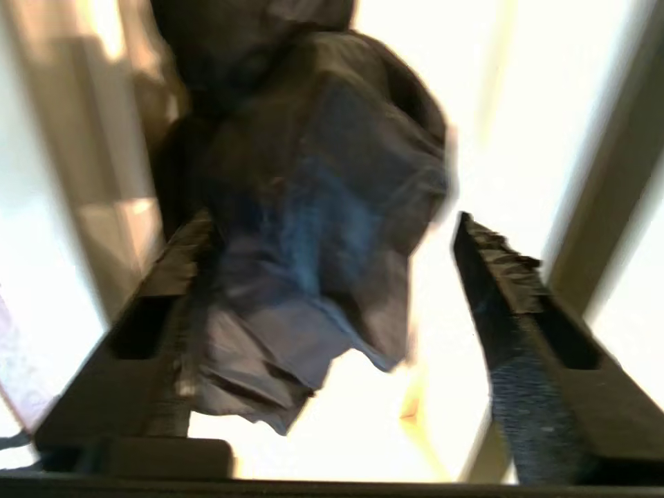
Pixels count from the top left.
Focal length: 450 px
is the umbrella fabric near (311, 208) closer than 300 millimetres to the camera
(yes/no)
Yes.
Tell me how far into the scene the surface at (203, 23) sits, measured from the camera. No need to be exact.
138 millimetres.
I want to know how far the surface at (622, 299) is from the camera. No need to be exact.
194 millimetres.
